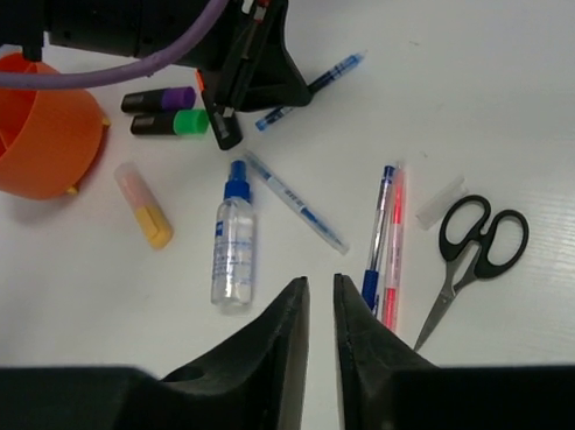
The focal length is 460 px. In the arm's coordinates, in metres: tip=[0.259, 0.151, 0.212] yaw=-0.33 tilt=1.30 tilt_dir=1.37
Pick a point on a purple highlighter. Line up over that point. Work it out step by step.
Purple highlighter: at (169, 98)
Spot straight below the gripper: (451, 353)
Error right in the picture ≈ -0.259 m
Error up in the picture ≈ 0.272 m
Picture right, in the arm's axes = (cos(yaw), sin(yaw)) = (cos(-0.33), sin(-0.33)) = (0.946, -0.324)
Picture up, in the arm's axes = (-sin(yaw), cos(yaw)) = (0.324, 0.946)
Move = error right × picture right + error up × picture up = -0.259 × (0.946, -0.324) + 0.272 × (0.324, 0.946) = (-0.157, 0.341) m
Goal = tip + move = (0.259, 0.151) + (-0.157, 0.341) = (0.102, 0.492) m
Distance to move = √((-0.157)² + 0.341²) = 0.375 m
Lined up already (within 0.02 m)? 0.375 ≥ 0.02, so no
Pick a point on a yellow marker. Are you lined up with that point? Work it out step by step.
Yellow marker: at (156, 230)
Spot straight below the gripper: (451, 353)
Error right in the picture ≈ -0.258 m
Error up in the picture ≈ 0.125 m
Picture right, in the arm's axes = (cos(yaw), sin(yaw)) = (cos(-0.33), sin(-0.33)) = (0.946, -0.324)
Picture up, in the arm's axes = (-sin(yaw), cos(yaw)) = (0.324, 0.946)
Move = error right × picture right + error up × picture up = -0.258 × (0.946, -0.324) + 0.125 × (0.324, 0.946) = (-0.204, 0.202) m
Goal = tip + move = (0.259, 0.151) + (-0.204, 0.202) = (0.055, 0.353) m
Distance to move = √((-0.204)² + 0.202²) = 0.287 m
Lined up (within 0.02 m)? 0.287 ≥ 0.02, so no
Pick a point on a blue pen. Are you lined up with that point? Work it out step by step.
Blue pen: at (338, 71)
Spot straight below the gripper: (451, 353)
Error right in the picture ≈ -0.073 m
Error up in the picture ≈ 0.251 m
Picture right, in the arm's axes = (cos(yaw), sin(yaw)) = (cos(-0.33), sin(-0.33)) = (0.946, -0.324)
Picture up, in the arm's axes = (-sin(yaw), cos(yaw)) = (0.324, 0.946)
Move = error right × picture right + error up × picture up = -0.073 × (0.946, -0.324) + 0.251 × (0.324, 0.946) = (0.012, 0.261) m
Goal = tip + move = (0.259, 0.151) + (0.012, 0.261) = (0.271, 0.412) m
Distance to move = √(0.012² + 0.261²) = 0.261 m
Lined up (within 0.02 m)? 0.261 ≥ 0.02, so no
